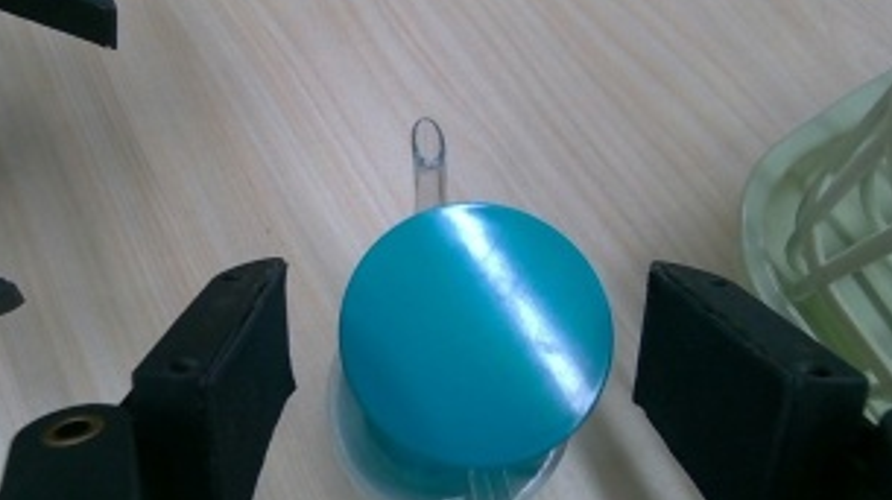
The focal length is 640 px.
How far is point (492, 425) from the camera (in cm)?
9.4
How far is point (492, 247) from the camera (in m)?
0.104
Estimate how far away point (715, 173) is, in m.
0.238
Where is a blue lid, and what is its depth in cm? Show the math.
Pixel: (478, 317)
Edge pixels: (340, 336), (612, 336)
Apparent size = 612 - 340 = 272 px
Real size: about 4.2 cm
Depth = focal length * real size / apparent size = 640 * 4.2 / 272 = 9.9 cm
